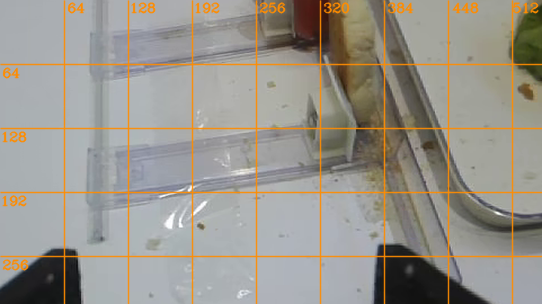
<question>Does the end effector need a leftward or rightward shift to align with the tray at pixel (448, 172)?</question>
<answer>Right</answer>
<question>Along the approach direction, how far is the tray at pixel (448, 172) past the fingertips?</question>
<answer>183 mm</answer>
